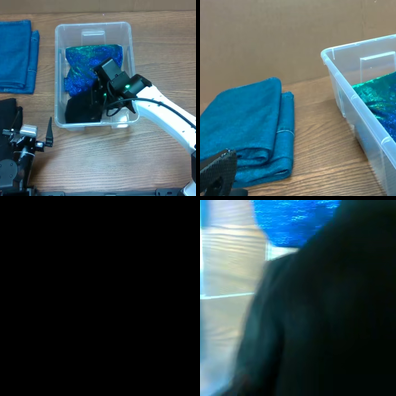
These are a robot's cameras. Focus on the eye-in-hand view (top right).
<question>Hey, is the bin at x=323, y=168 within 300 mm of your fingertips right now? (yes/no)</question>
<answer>Yes</answer>
